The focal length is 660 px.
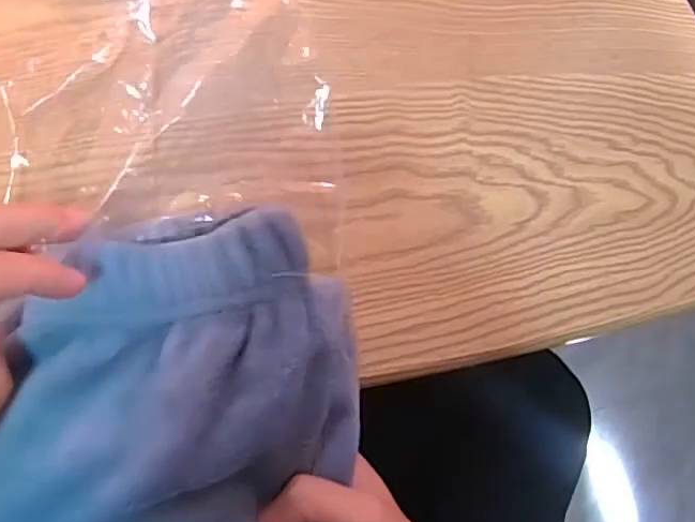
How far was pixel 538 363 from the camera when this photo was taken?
480mm

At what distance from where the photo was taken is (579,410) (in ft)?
1.585

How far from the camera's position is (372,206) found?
1.284 feet

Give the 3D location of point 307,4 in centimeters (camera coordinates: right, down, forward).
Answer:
(-1.7, -17.0, 42.0)

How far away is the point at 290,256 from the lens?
0.256 meters

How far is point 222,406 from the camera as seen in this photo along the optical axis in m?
0.242

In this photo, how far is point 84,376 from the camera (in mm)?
236

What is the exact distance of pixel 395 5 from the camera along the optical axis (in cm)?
43.9

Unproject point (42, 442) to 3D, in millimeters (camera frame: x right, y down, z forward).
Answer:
(-114, 70, 225)

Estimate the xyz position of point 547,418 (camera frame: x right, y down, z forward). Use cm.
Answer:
(15.7, 11.1, 47.5)

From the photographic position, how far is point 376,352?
14.31 inches

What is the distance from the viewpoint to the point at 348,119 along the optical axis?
0.401 metres
